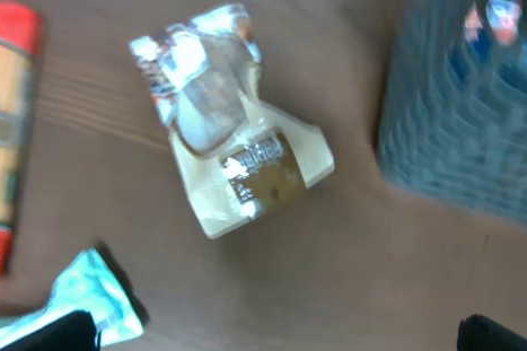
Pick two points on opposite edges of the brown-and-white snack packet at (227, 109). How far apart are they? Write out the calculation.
Physical span ≈ 22.1 cm
Opposite edges: (186, 23), (275, 208)
Span in the image = √((275 − 186)² + (208 − 23)²) = 205 px
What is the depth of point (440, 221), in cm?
39.9
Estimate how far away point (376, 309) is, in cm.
36.0
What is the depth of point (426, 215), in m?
0.40
